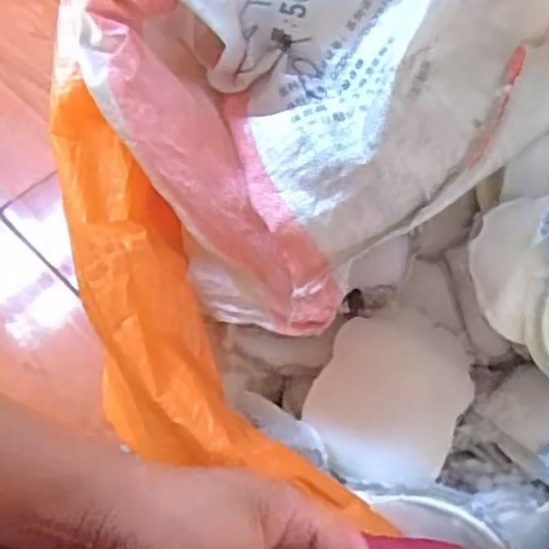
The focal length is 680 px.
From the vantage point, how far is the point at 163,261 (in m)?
0.658

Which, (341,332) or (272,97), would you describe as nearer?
(272,97)

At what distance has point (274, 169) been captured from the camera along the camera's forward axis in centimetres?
58.0

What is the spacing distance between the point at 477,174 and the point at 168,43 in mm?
325

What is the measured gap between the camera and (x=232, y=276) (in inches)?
26.08

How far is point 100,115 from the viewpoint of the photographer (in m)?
0.644

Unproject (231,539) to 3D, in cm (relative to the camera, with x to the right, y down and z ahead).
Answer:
(-1.9, 11.7, 31.3)

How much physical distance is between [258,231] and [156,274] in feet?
0.353

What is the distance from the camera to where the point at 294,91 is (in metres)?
0.635

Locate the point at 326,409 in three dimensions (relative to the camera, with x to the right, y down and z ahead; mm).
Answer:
(53, 136, 702)

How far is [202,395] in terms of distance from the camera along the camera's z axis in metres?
0.603

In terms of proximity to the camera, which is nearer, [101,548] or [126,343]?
[101,548]

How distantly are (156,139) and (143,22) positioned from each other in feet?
0.361

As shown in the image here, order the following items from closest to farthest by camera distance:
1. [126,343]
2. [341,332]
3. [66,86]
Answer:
[126,343] → [66,86] → [341,332]

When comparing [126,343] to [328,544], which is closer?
[328,544]

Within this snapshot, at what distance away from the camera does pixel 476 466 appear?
650 millimetres

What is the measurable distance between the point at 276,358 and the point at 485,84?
34.2cm

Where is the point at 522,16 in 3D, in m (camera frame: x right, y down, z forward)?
(0.256, -0.266, 0.680)

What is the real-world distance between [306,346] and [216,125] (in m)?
0.249

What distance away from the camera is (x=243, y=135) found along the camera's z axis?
2.035 ft

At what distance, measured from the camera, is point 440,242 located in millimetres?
696

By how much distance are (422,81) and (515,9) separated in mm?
189

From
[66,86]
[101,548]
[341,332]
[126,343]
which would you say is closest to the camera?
[101,548]
